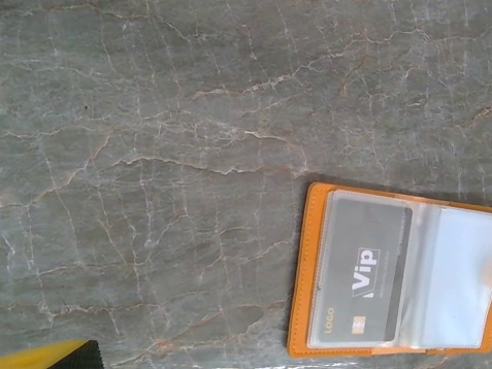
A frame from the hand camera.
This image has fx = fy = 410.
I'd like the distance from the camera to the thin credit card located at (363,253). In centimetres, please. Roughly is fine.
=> 24 centimetres.
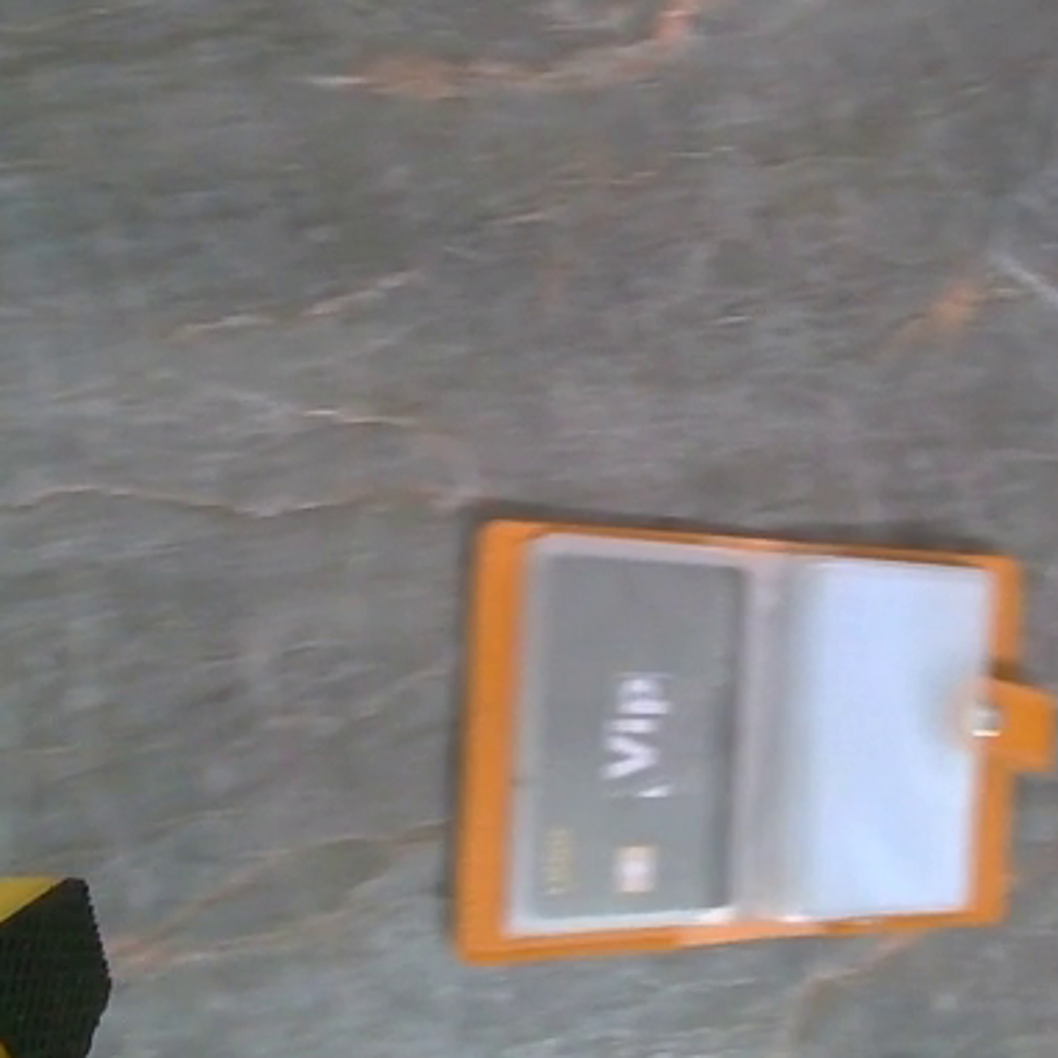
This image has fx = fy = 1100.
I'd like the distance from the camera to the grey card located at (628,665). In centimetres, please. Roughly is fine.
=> 27 centimetres.
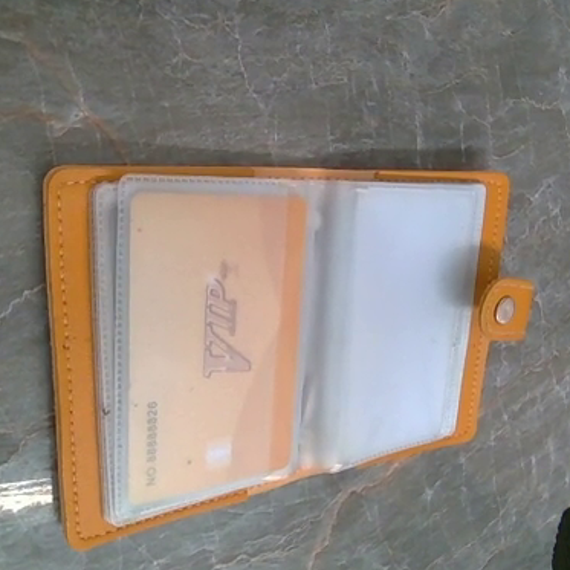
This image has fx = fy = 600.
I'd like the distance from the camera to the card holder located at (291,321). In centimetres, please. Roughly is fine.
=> 18 centimetres.
